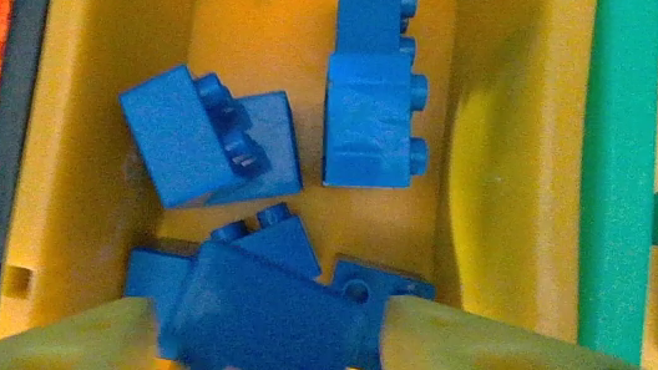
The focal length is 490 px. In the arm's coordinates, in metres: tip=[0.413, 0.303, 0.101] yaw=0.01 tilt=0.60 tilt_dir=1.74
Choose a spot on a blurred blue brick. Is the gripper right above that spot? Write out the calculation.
Blurred blue brick: pixel (261, 329)
Where the gripper would land: (269, 321)
Error right in the picture ≈ -0.002 m
Error up in the picture ≈ -0.002 m
Picture right, in the arm's axes = (cos(yaw), sin(yaw)) = (cos(0.01), sin(0.01)) = (1.000, 0.010)
Picture up, in the arm's axes = (-sin(yaw), cos(yaw)) = (-0.010, 1.000)
Move = error right * picture right + error up * picture up = -0.002 * (1.000, 0.010) + (-0.002) * (-0.010, 1.000) = (-0.002, -0.002) m
Target = tip + move = (0.413, 0.303) + (-0.002, -0.002) = (0.411, 0.301) m
Distance to move = sqrt((-0.002)^2 + (-0.002)^2) = 0.003 m
Lined up (within 0.02 m)? 0.003 < 0.02, so yes
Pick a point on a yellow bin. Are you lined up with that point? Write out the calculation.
Yellow bin: pixel (74, 122)
Where the gripper would land: (269, 321)
Error right in the picture ≈ -0.046 m
Error up in the picture ≈ 0.041 m
Picture right, in the arm's axes = (cos(yaw), sin(yaw)) = (cos(0.01), sin(0.01)) = (1.000, 0.010)
Picture up, in the arm's axes = (-sin(yaw), cos(yaw)) = (-0.010, 1.000)
Move = error right * picture right + error up * picture up = -0.046 * (1.000, 0.010) + 0.041 * (-0.010, 1.000) = (-0.046, 0.041) m
Target = tip + move = (0.413, 0.303) + (-0.046, 0.041) = (0.367, 0.344) m
Distance to move = sqrt((-0.046)^2 + 0.041^2) = 0.062 m
Lined up (within 0.02 m)? 0.062 >= 0.02, so no
